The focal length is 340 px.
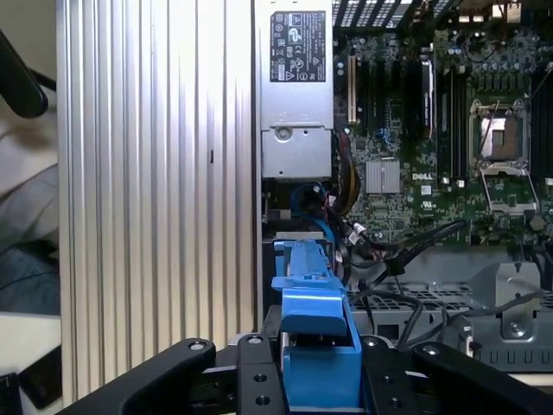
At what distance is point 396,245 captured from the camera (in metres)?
0.44

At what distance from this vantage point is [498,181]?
44.8cm

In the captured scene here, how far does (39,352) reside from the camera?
0.65m

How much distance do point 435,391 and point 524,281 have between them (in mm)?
353

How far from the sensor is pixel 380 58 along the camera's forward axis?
44.1 cm

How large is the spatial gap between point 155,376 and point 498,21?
537 mm

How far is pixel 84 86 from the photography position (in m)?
0.47

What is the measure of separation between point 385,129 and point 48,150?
22.85 inches

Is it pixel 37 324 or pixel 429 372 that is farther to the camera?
pixel 37 324

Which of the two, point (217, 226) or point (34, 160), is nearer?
point (217, 226)

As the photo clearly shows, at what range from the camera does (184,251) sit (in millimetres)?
478

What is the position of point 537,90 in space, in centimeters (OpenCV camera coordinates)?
(33.8, -15.6, 43.7)

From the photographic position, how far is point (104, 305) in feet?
1.57

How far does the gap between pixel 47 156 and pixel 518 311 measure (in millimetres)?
755

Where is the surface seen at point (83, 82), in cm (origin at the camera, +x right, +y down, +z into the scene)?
(-27.1, -18.0, 47.3)

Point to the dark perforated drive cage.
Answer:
(448, 303)

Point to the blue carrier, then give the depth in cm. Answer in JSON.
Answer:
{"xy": [315, 350], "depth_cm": 10.5}

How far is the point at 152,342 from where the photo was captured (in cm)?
48.0

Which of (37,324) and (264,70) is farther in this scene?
(37,324)
